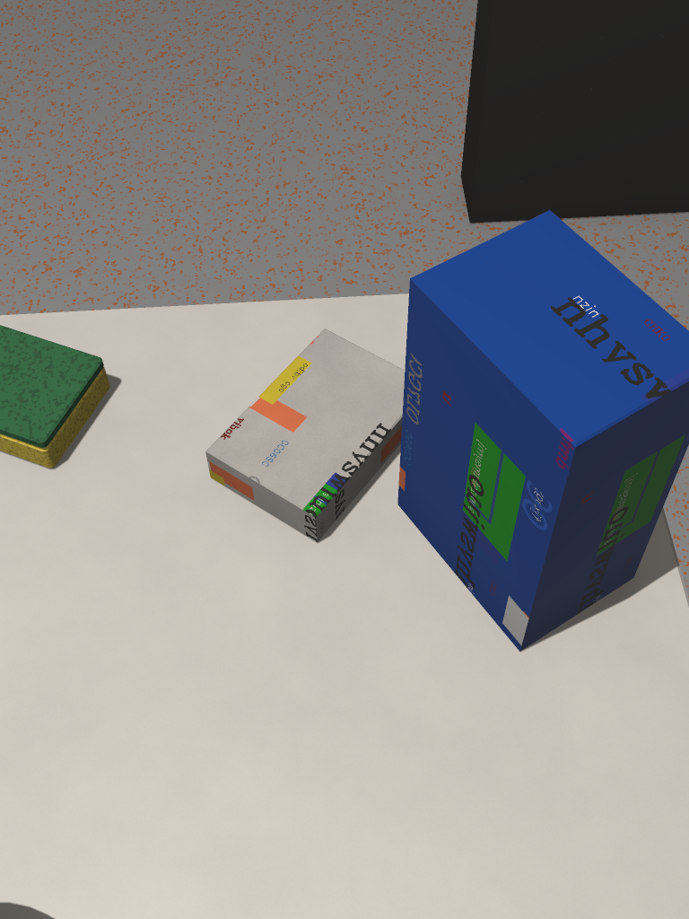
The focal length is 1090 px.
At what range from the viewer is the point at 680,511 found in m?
1.44

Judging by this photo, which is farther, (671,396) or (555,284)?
(555,284)

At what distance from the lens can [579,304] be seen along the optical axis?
40.1cm

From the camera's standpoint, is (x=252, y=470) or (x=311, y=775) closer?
(x=311, y=775)

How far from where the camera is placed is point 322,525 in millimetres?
518

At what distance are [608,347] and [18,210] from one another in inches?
62.77

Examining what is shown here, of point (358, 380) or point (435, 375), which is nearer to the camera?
point (435, 375)

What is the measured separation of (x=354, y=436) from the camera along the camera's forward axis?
20.96 inches

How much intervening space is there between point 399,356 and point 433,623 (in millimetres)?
162

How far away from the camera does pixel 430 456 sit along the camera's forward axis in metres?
0.47

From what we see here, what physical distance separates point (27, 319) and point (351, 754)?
31.1cm

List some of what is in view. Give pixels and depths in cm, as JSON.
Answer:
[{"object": "box", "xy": [539, 422], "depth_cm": 37.7}]

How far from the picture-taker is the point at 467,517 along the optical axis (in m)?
0.47

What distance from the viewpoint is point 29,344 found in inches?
22.43

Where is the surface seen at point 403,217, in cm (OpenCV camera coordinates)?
(9.6, -39.6, 178.4)

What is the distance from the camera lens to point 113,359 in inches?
23.41

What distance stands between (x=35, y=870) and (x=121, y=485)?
187 millimetres

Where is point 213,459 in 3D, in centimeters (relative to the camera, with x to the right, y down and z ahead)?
(-6.4, 0.0, 53.0)
